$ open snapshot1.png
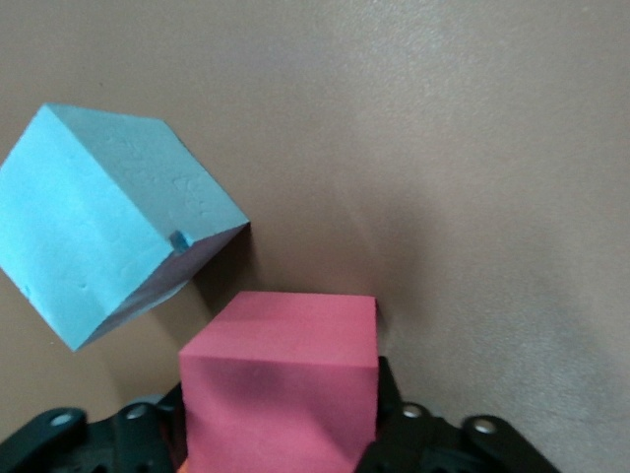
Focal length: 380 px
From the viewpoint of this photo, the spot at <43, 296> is 5.2 inches away.
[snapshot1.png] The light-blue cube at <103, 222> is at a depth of 4.7 inches.
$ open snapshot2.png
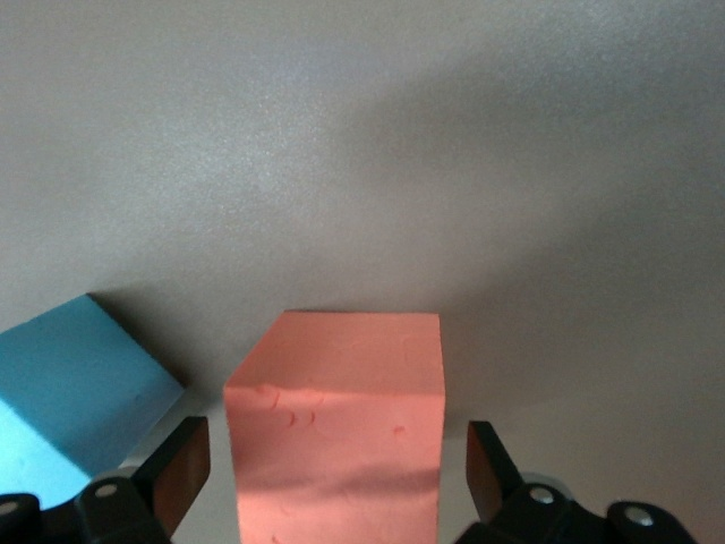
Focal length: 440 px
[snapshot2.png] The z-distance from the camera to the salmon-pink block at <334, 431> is 4.7 inches.
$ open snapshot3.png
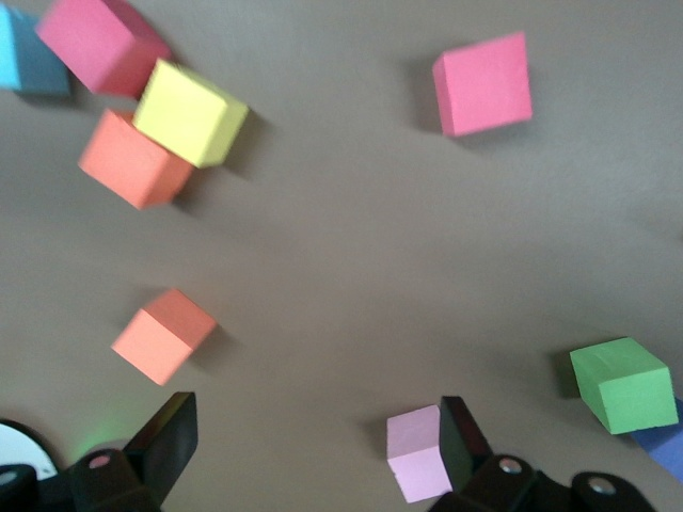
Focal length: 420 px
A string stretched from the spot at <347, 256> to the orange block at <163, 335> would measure 7.6 inches.
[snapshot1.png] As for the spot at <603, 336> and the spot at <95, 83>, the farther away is the spot at <95, 83>.
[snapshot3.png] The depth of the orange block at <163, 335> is 15.6 inches.
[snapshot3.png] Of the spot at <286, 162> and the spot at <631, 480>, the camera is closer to the spot at <286, 162>.
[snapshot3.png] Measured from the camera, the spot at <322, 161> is 15.6 inches away.
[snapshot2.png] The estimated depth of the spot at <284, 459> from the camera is 4.9 inches.
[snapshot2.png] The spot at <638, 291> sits 6.4 inches from the camera.
